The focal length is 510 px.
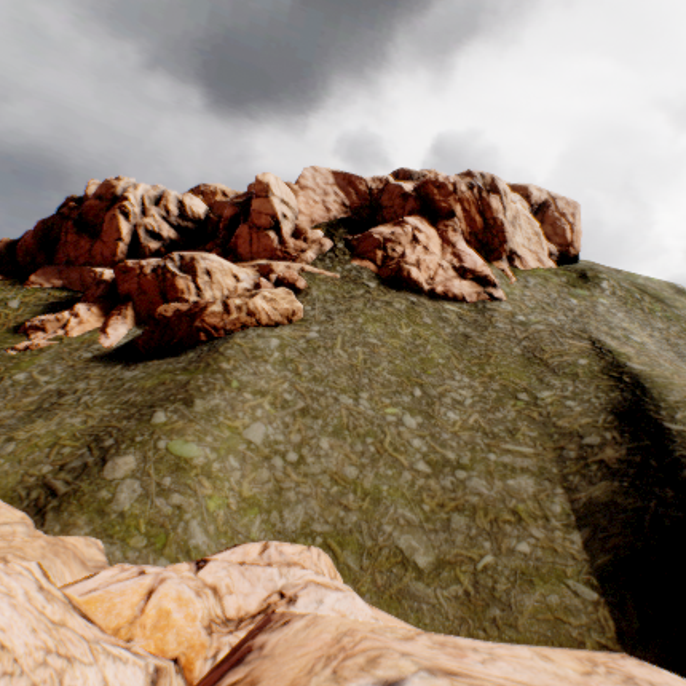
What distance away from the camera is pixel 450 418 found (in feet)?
102

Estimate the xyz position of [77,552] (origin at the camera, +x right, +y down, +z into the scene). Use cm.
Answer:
(-763, 603, 1628)

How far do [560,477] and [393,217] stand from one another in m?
35.8

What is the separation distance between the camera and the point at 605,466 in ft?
82.3

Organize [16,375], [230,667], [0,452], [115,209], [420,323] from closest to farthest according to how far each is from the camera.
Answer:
[230,667] → [0,452] → [16,375] → [420,323] → [115,209]

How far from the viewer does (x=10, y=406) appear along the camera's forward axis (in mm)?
30004

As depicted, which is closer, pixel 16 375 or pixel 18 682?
pixel 18 682

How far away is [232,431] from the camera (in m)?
26.7

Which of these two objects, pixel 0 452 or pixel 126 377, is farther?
pixel 126 377

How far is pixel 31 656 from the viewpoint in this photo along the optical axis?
24.2ft

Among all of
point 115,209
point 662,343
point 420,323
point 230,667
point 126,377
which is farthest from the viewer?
point 115,209

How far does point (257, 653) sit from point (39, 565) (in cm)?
407

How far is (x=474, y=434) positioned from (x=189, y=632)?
20.5 metres

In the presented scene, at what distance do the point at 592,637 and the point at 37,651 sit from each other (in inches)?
679

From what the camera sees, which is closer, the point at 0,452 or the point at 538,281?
the point at 0,452

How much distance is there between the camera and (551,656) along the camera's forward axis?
33.6 ft

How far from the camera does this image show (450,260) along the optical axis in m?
49.8

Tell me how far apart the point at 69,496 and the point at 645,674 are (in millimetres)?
20285

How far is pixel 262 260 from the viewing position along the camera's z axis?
164ft

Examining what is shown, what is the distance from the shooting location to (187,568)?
48.8 ft

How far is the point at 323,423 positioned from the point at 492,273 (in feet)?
105

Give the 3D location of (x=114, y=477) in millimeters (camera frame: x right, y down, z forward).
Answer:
(-9355, 5476, 22768)

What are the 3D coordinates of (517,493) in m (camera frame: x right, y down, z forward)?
(8.66, 7.32, 24.95)
